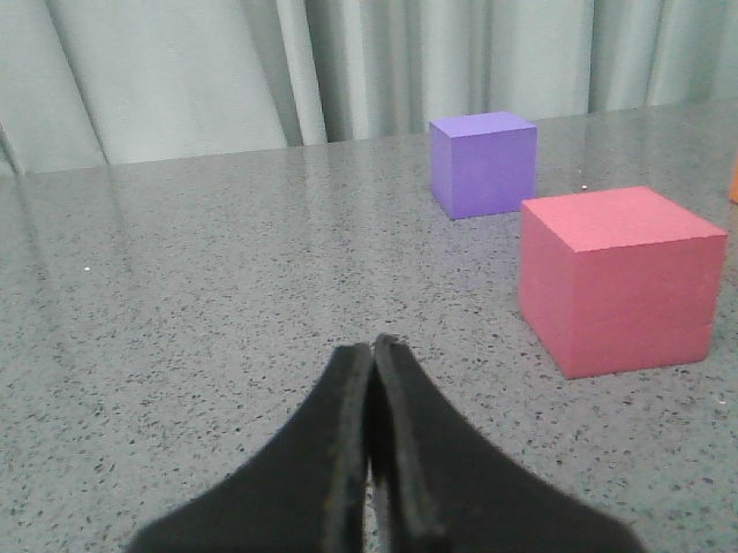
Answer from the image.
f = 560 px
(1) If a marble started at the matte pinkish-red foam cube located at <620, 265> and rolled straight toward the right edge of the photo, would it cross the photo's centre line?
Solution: No.
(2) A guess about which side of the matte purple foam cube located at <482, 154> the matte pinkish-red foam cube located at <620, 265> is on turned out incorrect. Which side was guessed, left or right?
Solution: Left.
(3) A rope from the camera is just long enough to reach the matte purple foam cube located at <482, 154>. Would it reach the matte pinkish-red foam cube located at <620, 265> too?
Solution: Yes.
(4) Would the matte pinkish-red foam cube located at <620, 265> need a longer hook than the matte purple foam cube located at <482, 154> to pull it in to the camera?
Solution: No.
